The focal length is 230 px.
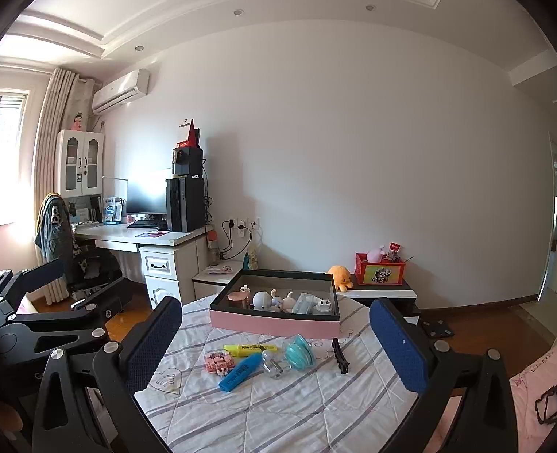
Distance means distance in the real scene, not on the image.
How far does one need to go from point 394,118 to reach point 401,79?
1.315 ft

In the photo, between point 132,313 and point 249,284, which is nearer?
point 249,284

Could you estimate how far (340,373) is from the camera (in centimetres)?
31.5

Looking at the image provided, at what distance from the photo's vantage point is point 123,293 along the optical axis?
0.384 feet

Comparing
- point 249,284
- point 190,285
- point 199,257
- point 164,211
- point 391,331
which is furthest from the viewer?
point 164,211

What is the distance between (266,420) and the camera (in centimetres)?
22.3

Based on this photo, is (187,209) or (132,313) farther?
(132,313)

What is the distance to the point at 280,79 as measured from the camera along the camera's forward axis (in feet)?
4.921

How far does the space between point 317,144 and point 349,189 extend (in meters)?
0.391

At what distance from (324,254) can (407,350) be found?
1584 mm

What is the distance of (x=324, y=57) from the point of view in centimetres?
141.4

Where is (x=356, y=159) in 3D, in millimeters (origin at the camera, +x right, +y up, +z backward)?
(561, 481, -1501)

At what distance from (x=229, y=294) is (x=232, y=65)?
6.072 feet

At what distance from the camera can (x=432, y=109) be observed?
4.362 feet

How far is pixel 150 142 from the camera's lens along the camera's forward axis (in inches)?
68.44

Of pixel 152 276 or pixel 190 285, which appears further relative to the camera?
pixel 190 285

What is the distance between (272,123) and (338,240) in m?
0.989

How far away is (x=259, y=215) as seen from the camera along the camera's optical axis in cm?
165.8

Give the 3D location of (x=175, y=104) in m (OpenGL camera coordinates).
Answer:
(-0.920, 1.107, -1.657)

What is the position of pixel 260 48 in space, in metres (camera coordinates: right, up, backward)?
(-0.146, 1.532, -1.476)

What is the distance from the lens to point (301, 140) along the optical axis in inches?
60.78

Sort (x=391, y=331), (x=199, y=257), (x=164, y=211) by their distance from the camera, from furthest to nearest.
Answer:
(x=164, y=211)
(x=199, y=257)
(x=391, y=331)

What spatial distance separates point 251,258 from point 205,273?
1.123 ft
